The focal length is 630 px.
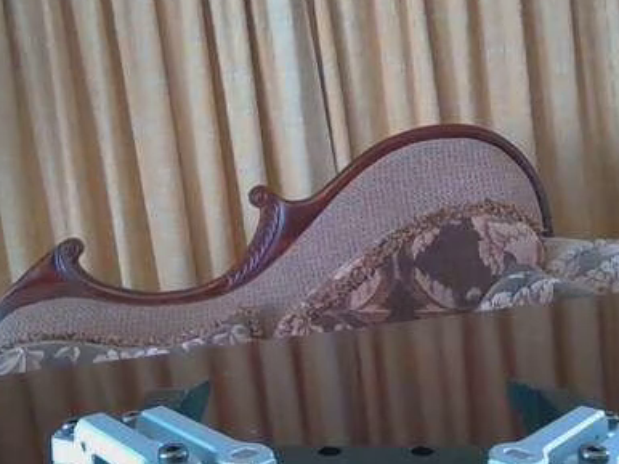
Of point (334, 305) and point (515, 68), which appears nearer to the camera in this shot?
point (334, 305)

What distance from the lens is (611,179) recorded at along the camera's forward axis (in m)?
2.309

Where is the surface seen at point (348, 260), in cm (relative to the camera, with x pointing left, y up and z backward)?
(-10.2, -7.4, -159.4)

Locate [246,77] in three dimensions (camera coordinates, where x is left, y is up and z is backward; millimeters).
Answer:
(221, 544, -2241)

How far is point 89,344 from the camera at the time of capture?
1583 millimetres

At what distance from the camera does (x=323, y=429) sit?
38.2 cm

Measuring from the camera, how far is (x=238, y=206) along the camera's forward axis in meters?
2.304

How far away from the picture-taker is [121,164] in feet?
7.535

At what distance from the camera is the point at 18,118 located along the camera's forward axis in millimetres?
2297

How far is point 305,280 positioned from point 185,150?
844mm

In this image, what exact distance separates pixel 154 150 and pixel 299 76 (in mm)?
580

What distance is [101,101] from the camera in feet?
7.475

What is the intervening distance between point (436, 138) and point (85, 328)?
108.9 cm

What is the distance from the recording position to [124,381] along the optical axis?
537 mm

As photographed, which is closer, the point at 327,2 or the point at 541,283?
the point at 541,283

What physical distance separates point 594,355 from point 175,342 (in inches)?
50.58

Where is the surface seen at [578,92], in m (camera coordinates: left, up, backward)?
(-0.998, 0.518, -2.302)

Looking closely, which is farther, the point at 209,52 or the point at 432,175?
the point at 209,52

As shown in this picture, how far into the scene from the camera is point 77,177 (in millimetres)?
2290

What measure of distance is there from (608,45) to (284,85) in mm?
1195

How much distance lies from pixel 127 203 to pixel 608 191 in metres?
1.785

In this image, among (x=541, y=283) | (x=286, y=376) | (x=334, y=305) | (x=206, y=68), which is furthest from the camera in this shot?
(x=206, y=68)

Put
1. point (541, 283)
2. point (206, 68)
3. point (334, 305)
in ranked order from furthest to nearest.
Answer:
1. point (206, 68)
2. point (334, 305)
3. point (541, 283)
